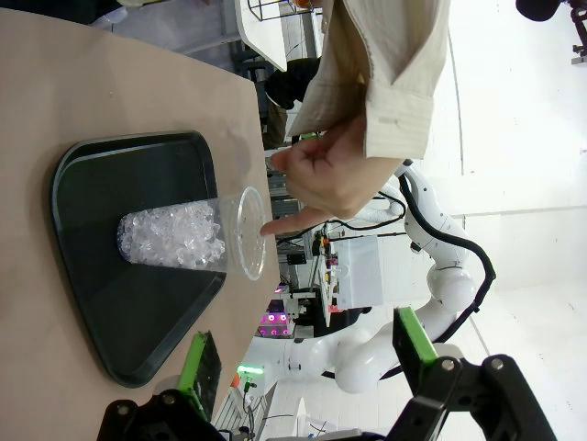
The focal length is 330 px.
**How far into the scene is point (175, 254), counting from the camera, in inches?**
12.3 in

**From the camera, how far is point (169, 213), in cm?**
31.7 cm

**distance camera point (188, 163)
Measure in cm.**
49.4 cm

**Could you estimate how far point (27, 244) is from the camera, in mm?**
208 mm

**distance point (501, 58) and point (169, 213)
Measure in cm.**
452.2 cm

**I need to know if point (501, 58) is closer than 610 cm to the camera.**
yes

